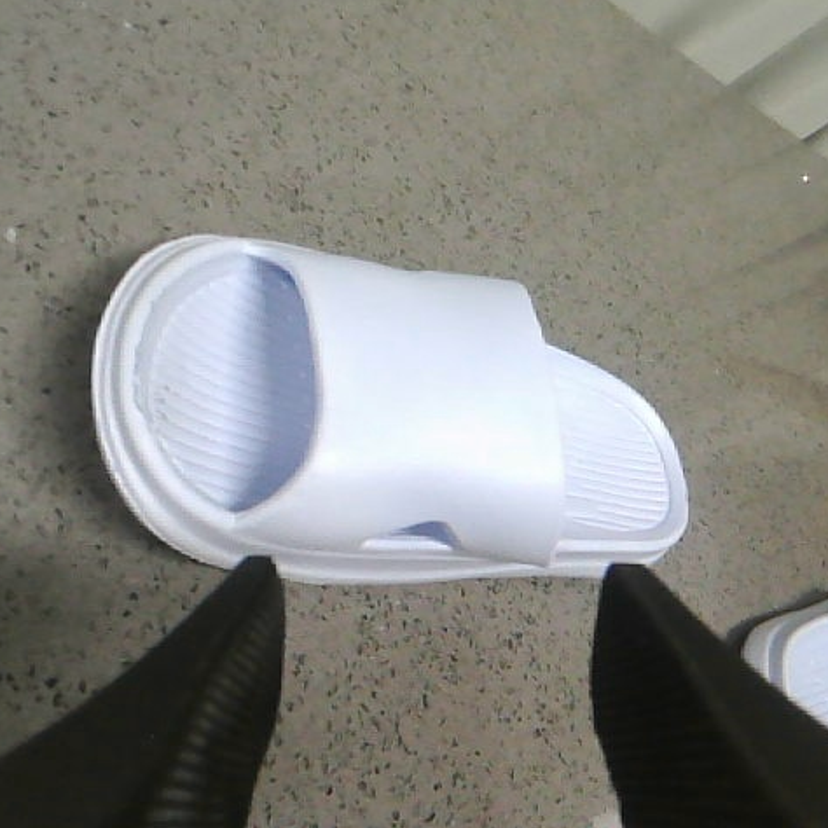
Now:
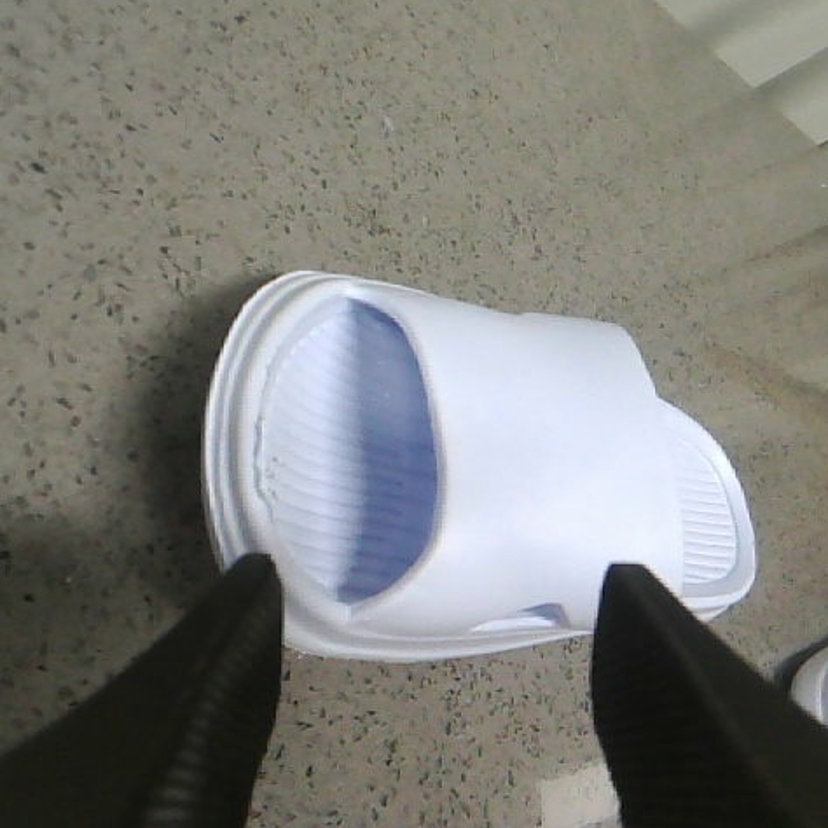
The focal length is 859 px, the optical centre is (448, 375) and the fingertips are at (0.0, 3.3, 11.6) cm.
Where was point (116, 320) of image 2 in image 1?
[33, 275]
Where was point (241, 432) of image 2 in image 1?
[123, 358]
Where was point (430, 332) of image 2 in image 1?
[317, 282]
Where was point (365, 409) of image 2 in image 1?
[273, 359]
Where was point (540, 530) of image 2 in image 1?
[419, 453]
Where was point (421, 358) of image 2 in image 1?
[308, 305]
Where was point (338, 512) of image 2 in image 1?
[237, 442]
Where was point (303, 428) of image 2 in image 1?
[204, 367]
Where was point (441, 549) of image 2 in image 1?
[316, 465]
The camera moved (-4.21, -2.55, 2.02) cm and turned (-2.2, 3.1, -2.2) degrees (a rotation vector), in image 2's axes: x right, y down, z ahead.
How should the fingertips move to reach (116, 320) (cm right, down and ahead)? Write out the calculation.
In image 1: (33, 275)
Lens distortion: small
Without the rotation = (33, 275) rotated by (2.2, -3.1, 2.2) degrees = (-24, 221)
Parallax in x = -24 - 116 = -140 px
Pixels from centre = -24 - 448 = -472 px
Depth = (focal length · move right - pixels from centre · move ahead) / parallax = (859 · (-4.21) - (-472) · 2.02) / (-140) = (-3616.39 - (-953.44)) / (-140) = -2662.95 / (-140) = 19.0 cm
Right of the camera = (x - centre x) · depth / focal length = (116 - 448) · 19.0 / 859 = -7.3 cm
Down from the camera = (y - centre y) · depth / focal length = (320 - 375) · 19.0 / 859 = -1.2 cm
From the fingertips = (right, down, depth) - fingertips = (-7.3, -1.2, 19.0) - (0.0, 3.3, 11.6) = (-7.3, -4.5, 7.4) cm
Between the fingers? no
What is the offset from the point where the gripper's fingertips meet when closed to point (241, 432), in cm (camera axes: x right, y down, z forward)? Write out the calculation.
In image 1: (123, 358)
Lens distortion: small
Without the rotation = (123, 358) rotated by (2.2, -3.1, 2.2) degrees = (70, 311)
Parallax in x = 70 - 241 = -171 px
Pixels from centre = 70 - 448 = -378 px
Depth = (focal length · move right - pixels from centre · move ahead) / parallax = (859 · (-4.21) - (-378) · 2.02) / (-171) = (-3616.39 - (-763.56)) / (-171) = -2852.83 / (-171) = 16.7 cm
Right of the camera = (x - centre x) · depth / focal length = (241 - 448) · 16.7 / 859 = -4.0 cm
Down from the camera = (y - centre y) · depth / focal length = (432 - 375) · 16.7 / 859 = 1.1 cm
From the fingertips = (right, down, depth) - fingertips = (-4.0, 1.1, 16.7) - (0.0, 3.3, 11.6) = (-4.0, -2.2, 5.1) cm
Between the fingers? no
